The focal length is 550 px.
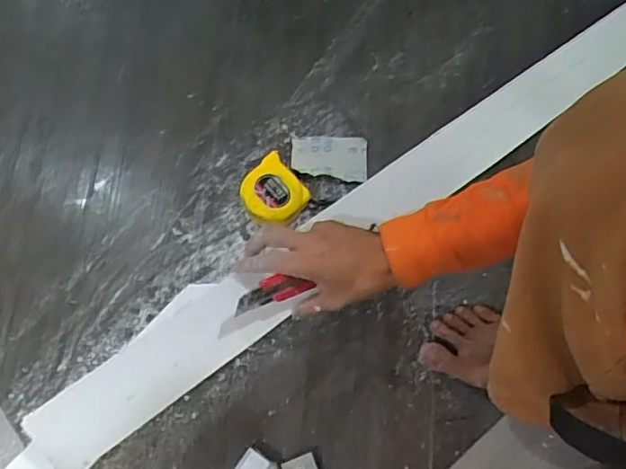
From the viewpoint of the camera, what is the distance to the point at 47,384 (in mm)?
663

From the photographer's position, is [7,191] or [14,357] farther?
[7,191]

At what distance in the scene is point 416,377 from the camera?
66.2 cm

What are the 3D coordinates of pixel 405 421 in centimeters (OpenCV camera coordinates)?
(10.9, 22.3, 64.9)

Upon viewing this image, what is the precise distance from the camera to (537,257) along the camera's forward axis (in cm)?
34.7

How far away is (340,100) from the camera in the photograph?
2.524ft

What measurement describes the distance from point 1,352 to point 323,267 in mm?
440

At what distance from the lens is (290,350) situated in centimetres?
67.2

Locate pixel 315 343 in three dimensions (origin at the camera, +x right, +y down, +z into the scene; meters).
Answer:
(0.003, 0.135, 0.675)

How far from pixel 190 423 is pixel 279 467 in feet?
0.391

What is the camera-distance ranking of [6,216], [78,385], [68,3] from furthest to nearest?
1. [68,3]
2. [6,216]
3. [78,385]

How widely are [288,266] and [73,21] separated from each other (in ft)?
2.291

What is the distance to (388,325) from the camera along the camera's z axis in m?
0.677

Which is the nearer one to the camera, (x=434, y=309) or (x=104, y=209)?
(x=434, y=309)

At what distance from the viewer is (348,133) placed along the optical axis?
2.495 feet

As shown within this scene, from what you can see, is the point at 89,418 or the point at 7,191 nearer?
the point at 89,418

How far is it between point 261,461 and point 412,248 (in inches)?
11.68

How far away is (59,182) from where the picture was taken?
0.767m

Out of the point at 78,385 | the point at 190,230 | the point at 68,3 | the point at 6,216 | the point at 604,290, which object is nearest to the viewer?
the point at 604,290

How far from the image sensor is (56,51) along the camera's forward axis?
1033 millimetres

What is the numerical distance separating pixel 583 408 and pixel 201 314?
1.258 ft

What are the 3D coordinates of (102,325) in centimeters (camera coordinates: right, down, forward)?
(-26.5, 11.5, 68.9)

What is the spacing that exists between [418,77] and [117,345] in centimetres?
55.7
